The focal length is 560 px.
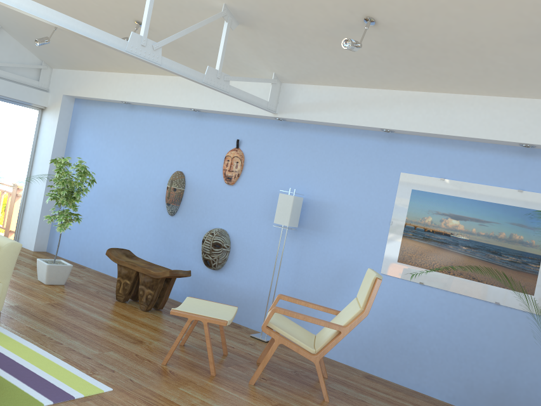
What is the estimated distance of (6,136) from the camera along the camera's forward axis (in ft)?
25.1

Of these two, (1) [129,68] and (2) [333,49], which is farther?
(1) [129,68]

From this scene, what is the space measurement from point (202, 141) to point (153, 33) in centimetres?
130

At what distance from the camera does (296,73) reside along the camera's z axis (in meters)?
5.41

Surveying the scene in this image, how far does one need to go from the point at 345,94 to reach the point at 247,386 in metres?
2.76

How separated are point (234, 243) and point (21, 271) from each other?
250cm

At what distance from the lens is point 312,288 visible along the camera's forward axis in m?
5.52

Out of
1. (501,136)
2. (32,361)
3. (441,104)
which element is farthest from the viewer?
(441,104)

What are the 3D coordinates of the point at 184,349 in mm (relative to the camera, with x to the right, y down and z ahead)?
(-725, 1239, 4773)

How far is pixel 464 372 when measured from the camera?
4640mm

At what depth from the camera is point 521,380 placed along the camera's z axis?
439cm

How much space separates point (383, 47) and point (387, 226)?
160cm

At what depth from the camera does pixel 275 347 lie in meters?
4.20

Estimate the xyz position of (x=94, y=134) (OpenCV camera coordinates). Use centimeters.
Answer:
(-238, -92, 761)

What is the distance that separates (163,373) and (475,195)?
288cm

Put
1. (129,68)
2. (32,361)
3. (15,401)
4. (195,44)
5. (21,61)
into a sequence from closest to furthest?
1. (15,401)
2. (32,361)
3. (195,44)
4. (129,68)
5. (21,61)

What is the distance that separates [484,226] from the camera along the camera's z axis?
4.65 meters

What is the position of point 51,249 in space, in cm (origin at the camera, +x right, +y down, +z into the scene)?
(-306, 65, 790)

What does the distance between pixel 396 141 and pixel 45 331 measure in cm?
342

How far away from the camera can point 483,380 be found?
4552 mm

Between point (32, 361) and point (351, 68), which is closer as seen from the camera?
point (32, 361)

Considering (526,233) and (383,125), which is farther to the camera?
(383,125)

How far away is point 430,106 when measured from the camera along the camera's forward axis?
4.80 m
